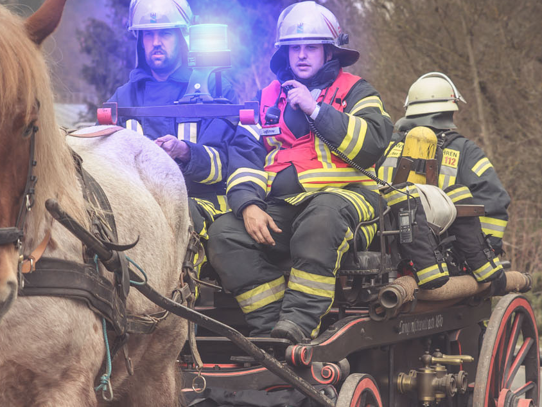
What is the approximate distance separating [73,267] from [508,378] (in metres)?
3.39

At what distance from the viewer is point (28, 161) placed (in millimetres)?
2805

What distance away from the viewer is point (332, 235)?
164 inches

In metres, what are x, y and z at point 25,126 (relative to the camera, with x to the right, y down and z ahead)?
(-0.66, -0.21, 2.77)

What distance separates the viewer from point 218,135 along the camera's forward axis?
484cm

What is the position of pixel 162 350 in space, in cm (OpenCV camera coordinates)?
(-43, 59, 410)

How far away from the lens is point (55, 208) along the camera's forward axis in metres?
2.84

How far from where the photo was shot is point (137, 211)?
3.75 m

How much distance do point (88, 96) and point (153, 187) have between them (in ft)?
55.6

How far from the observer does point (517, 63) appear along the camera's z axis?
13.8 metres

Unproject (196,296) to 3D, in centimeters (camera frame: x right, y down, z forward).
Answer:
(-32, 40, 439)

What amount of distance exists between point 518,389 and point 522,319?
449 mm

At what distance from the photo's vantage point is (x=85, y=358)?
2999mm

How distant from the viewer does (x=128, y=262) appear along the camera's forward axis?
335cm

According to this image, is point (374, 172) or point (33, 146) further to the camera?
point (374, 172)

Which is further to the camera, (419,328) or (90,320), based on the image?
(419,328)

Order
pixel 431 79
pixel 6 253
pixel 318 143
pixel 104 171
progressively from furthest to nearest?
pixel 431 79
pixel 318 143
pixel 104 171
pixel 6 253

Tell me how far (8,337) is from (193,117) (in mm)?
2149

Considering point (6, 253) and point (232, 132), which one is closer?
point (6, 253)

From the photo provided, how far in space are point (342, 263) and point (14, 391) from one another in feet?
6.46

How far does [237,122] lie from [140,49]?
22.9 inches

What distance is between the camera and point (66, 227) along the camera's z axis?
300 cm

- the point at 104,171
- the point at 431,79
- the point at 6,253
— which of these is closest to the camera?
the point at 6,253
